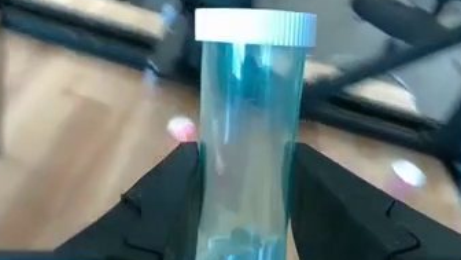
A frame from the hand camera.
Check the length of the white cap at pixel (249, 26). 1.0 in.
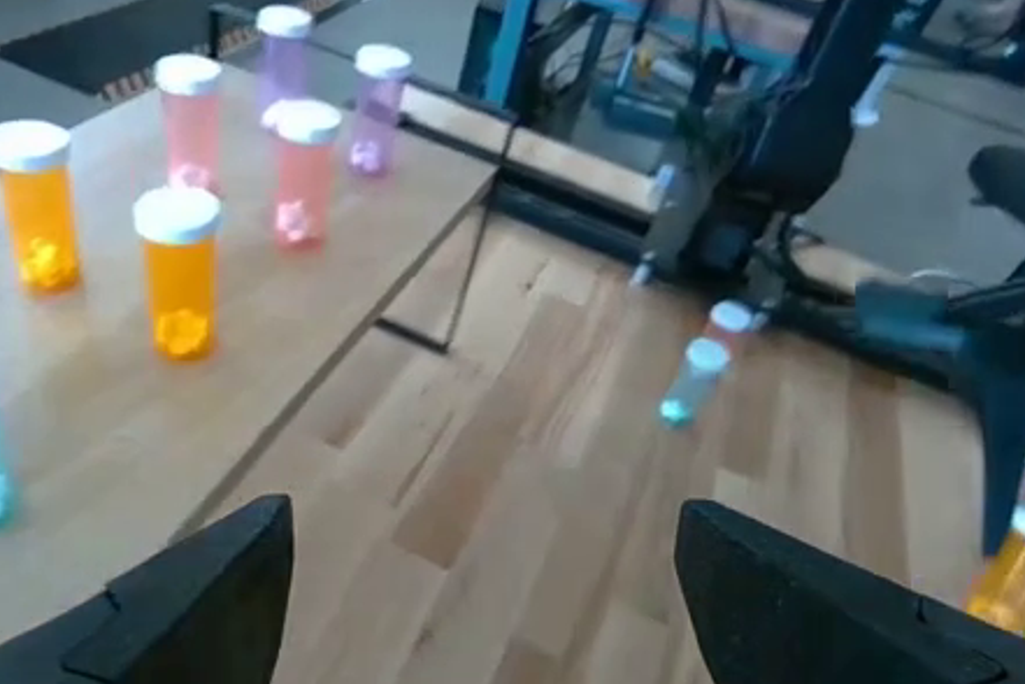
Check the length of the orange bottle at pixel (177, 212). 2.5 in.
